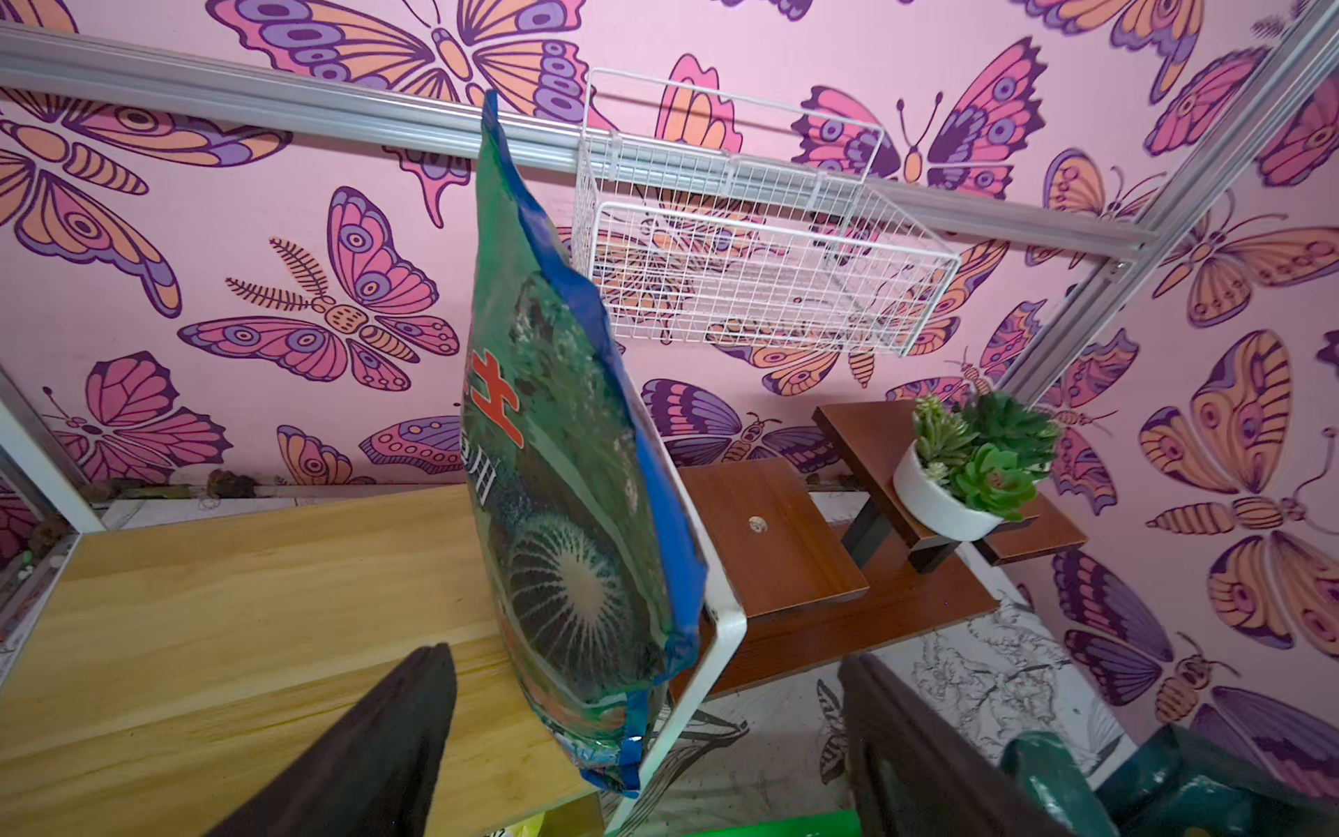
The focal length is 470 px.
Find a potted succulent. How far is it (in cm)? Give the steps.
Location: (969, 472)
Edges: (949, 536), (997, 392)
Size in pixels = sqrt((997 - 949)^2 + (536 - 392)^2) = 152 px
True size: about 11.8 cm
Depth = focal length * true size / size in pixels = 470 * 11.8 / 152 = 36.5 cm
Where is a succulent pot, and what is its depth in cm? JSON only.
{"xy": [964, 524], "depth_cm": 34.8}
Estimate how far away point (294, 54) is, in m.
0.33
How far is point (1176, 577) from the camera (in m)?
0.54
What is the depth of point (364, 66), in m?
0.34
